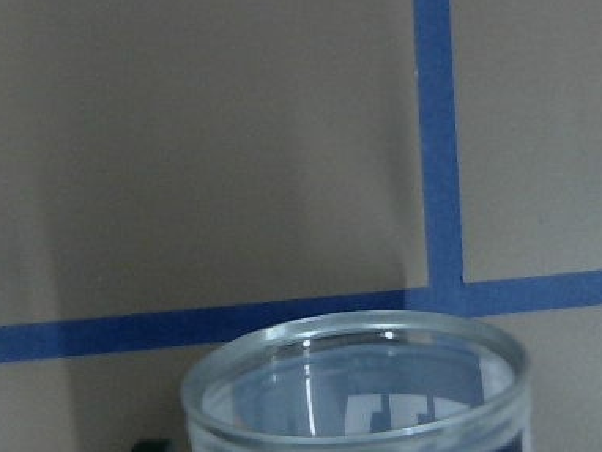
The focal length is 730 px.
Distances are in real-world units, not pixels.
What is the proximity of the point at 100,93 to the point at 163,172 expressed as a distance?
0.03m

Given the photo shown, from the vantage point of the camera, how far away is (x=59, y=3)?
0.18 metres

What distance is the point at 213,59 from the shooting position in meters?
0.19

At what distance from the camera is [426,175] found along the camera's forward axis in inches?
7.69

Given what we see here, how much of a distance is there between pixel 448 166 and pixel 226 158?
0.06 metres

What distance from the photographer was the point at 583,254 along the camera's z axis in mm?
201

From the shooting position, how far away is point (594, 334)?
0.673 ft

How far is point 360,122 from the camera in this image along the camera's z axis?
0.19 m

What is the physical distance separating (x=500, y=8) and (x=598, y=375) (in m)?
0.11

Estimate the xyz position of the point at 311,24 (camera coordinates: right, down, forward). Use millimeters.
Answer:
(3, -52, 188)

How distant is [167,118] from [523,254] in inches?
4.05

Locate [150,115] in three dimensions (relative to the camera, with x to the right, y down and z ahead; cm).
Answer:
(-3.9, -2.8, 18.9)

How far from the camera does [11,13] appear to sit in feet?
0.60

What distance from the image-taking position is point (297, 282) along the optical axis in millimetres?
198

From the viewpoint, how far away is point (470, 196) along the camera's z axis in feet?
0.65

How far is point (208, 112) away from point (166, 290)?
0.159 feet

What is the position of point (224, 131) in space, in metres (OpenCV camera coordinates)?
(-0.020, -0.025, 0.191)

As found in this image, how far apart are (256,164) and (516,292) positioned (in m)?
0.08
